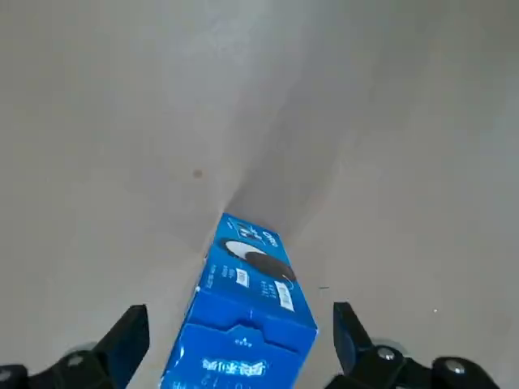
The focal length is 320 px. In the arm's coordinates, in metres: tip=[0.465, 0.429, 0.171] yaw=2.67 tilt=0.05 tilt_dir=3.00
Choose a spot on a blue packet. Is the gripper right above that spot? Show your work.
Blue packet: pixel (247, 313)
Where the gripper would land: (243, 305)
Error right in the picture ≈ 0.003 m
Error up in the picture ≈ 0.004 m
Picture right, in the arm's axes = (cos(yaw), sin(yaw)) = (cos(2.67), sin(2.67)) = (-0.891, 0.454)
Picture up, in the arm's axes = (-sin(yaw), cos(yaw)) = (-0.454, -0.891)
Move = error right · picture right + error up · picture up = 0.003 · (-0.891, 0.454) + 0.004 · (-0.454, -0.891) = (-0.004, -0.002) m
New position = tip + move = (0.465, 0.429) + (-0.004, -0.002) = (0.461, 0.427) m
Distance to move = √((-0.004)² + (-0.002)²) = 0.004 m
Lined up (within 0.02 m)? 0.004 < 0.02, so yes
